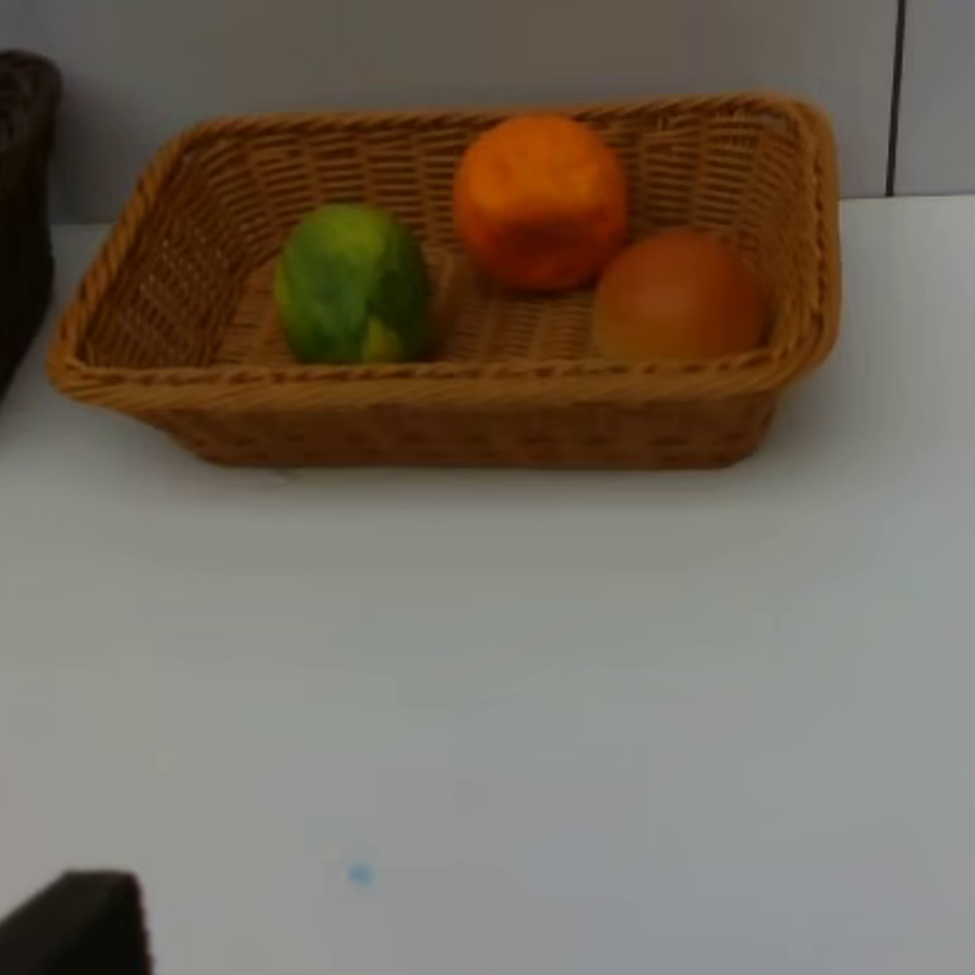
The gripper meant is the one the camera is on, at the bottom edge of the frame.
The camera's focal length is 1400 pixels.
**Question:** Whether the red-orange round fruit at pixel (679, 298) is to the gripper's right. Yes or no?
**Answer:** Yes.

**Question:** How far is the red-orange round fruit at pixel (679, 298) from me, looking through this camera?
**Answer:** 529 mm.

